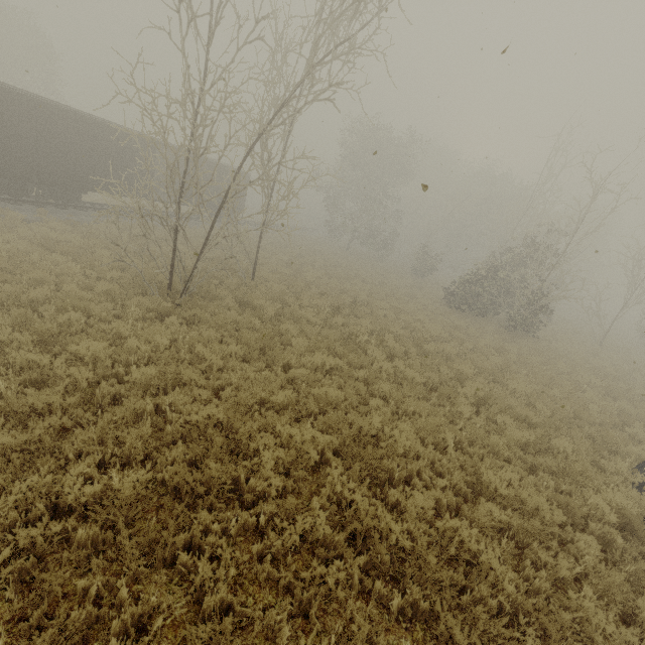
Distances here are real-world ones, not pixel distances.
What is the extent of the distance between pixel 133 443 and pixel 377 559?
382 centimetres

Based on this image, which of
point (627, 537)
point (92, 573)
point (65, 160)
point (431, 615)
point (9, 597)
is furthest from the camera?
point (65, 160)

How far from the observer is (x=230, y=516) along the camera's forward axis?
427 centimetres

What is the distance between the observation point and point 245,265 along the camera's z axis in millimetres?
16859

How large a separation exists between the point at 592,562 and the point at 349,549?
12.9 feet

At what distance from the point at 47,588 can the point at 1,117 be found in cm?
1886

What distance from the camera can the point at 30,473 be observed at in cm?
365

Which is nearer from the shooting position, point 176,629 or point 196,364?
point 176,629

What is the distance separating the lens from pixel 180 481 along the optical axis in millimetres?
4371

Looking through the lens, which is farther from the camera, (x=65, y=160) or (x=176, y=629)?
(x=65, y=160)

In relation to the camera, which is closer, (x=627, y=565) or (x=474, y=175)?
(x=627, y=565)

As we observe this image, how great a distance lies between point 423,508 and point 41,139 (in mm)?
21257

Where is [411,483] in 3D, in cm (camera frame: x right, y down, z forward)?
(164, 295, 592)

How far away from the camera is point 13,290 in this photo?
7.79m

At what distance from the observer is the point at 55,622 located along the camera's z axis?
283 cm

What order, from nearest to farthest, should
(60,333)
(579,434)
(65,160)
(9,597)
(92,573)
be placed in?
(9,597)
(92,573)
(60,333)
(579,434)
(65,160)

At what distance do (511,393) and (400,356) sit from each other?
151 inches

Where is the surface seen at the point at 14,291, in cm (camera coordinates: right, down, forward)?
(-745, -74, 781)

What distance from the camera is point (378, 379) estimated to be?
28.9ft

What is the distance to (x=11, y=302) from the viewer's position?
7660 mm

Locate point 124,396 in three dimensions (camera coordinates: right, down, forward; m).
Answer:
(-3.68, 1.38, 6.00)

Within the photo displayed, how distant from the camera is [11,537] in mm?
3332
